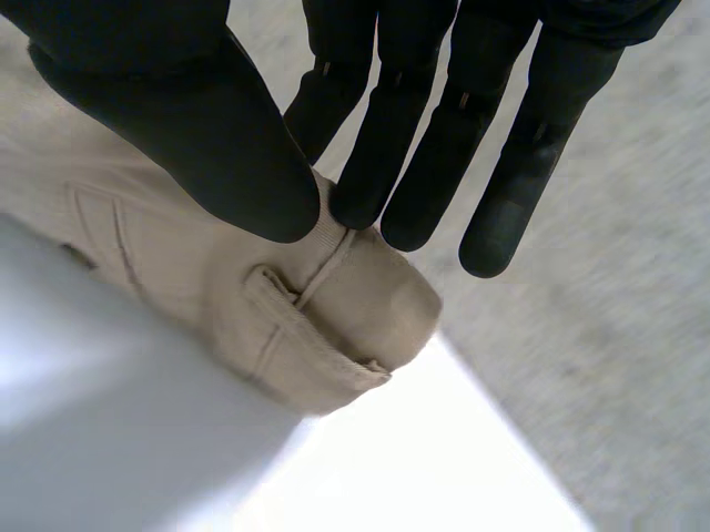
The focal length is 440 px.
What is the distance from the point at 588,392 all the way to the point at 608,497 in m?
0.132

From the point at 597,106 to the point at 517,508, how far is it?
45.1cm

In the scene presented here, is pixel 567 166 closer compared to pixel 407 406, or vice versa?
pixel 407 406

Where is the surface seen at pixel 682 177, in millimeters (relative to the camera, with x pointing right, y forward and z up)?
(370, 482, 94)

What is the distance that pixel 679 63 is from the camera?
475mm

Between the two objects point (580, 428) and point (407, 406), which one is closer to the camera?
point (407, 406)

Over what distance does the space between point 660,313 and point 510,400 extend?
0.206 meters

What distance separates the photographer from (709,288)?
0.481m

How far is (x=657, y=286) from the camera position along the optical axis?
0.500 metres

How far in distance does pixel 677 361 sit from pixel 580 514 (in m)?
0.229

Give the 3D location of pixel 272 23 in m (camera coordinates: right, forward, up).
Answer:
(-0.122, 0.671, 0.369)

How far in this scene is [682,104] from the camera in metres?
0.477

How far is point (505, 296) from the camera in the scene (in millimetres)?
568

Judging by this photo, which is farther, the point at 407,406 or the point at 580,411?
the point at 580,411

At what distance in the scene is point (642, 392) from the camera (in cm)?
51.4

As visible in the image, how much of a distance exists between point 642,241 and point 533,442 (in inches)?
11.32

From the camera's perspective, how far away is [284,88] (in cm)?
67.0

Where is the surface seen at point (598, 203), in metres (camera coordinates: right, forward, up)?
(0.295, 0.517, 0.070)

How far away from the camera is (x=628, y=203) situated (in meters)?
0.505

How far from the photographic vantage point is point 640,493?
0.522 meters

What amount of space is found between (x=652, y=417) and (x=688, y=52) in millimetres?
414
